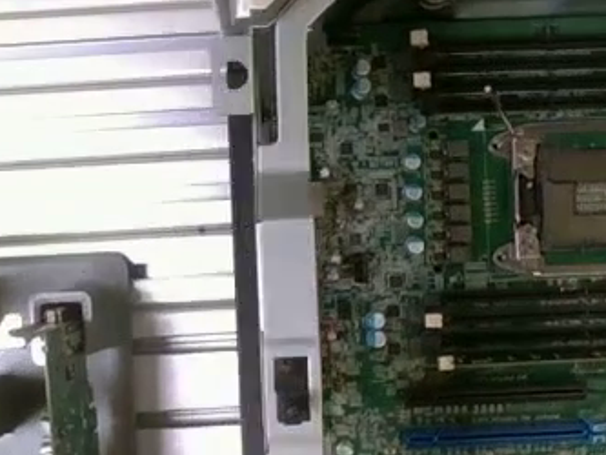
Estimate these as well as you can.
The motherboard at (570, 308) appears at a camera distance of 35.6 cm.
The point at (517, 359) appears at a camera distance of 35.4 cm.
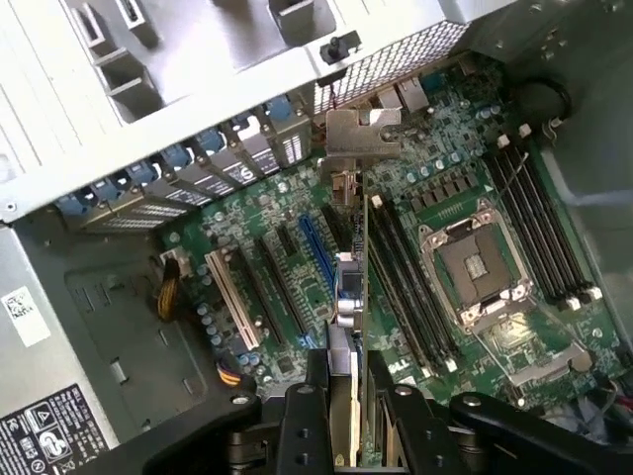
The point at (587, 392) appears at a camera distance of 33.5 cm.
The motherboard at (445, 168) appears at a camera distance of 32.8 cm.
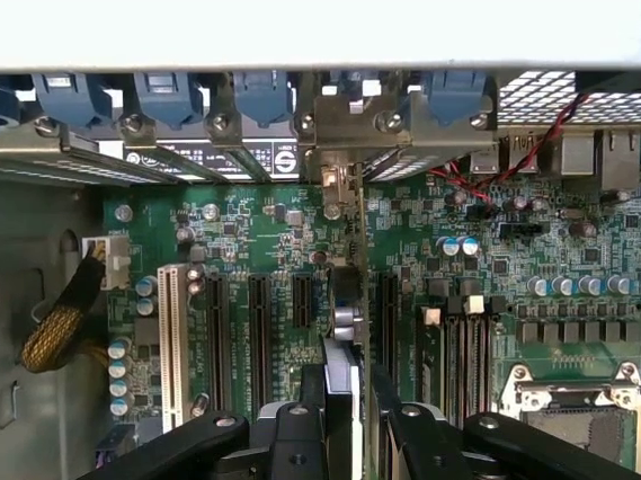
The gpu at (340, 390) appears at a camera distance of 12.6 cm.
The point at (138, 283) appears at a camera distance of 21.1 cm.
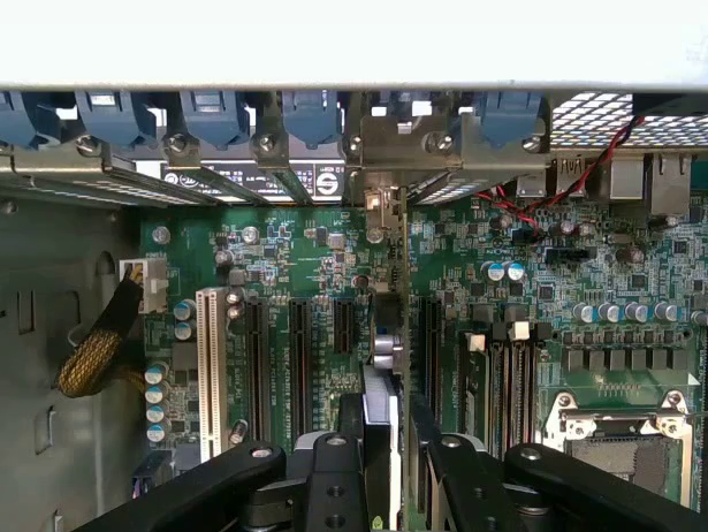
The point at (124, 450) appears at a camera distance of 20.6 cm.
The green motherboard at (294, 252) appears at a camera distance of 21.4 cm.
